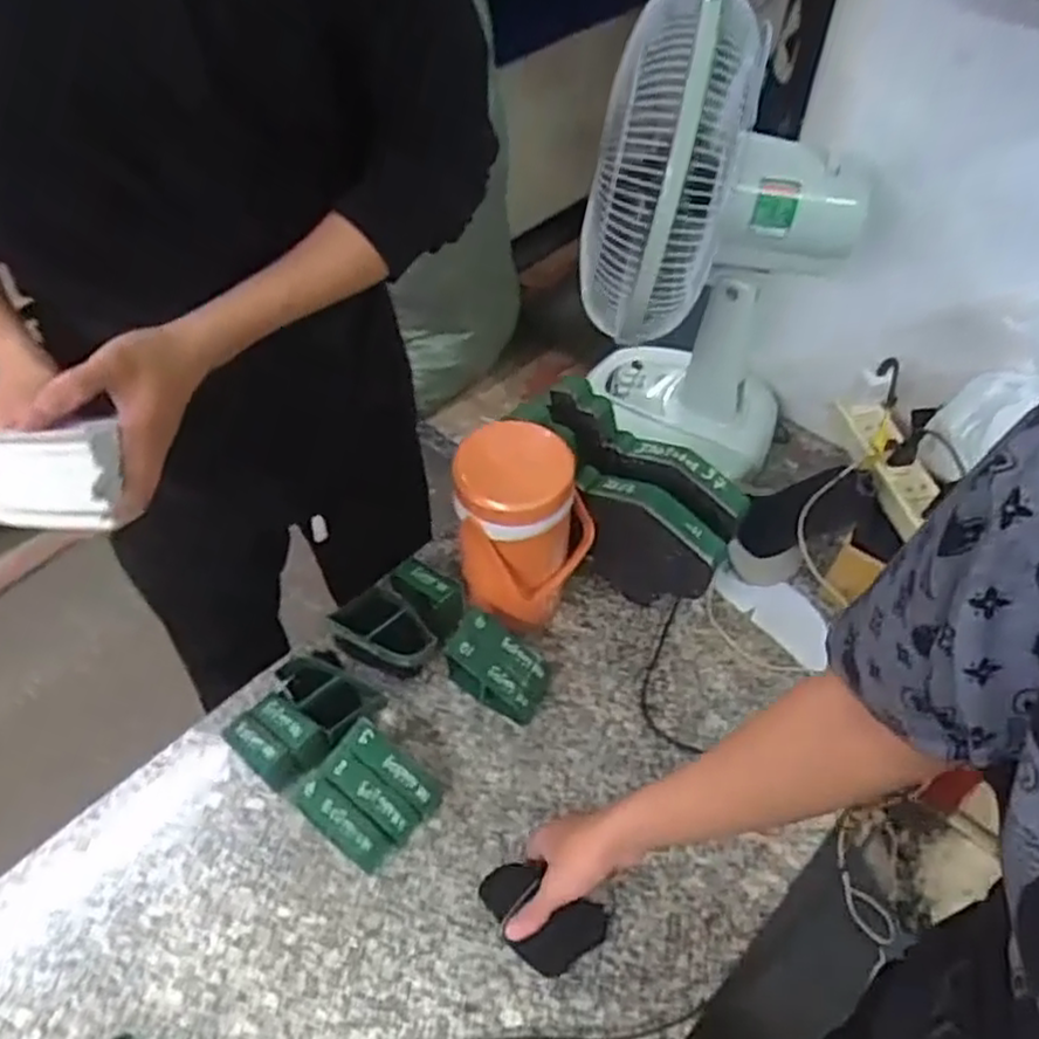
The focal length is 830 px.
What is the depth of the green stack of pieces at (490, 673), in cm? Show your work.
Opposite edges: (450, 635), (543, 699)
Actual size ≈ 11.9 cm
Size in the image = √((543 - 450)² + (699 - 635)²) = 113 px
Depth = focal length · actual size / size in the image = 830 · 11.9 / 113 = 87.4 cm
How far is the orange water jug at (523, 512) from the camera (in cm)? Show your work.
Opposite edges: (511, 420), (534, 628)
Actual size ≈ 21.9 cm
Size in the image = √((534 - 511)² + (628 - 420)²) = 209 px
Depth = focal length · actual size / size in the image = 830 · 21.9 / 209 = 87.0 cm
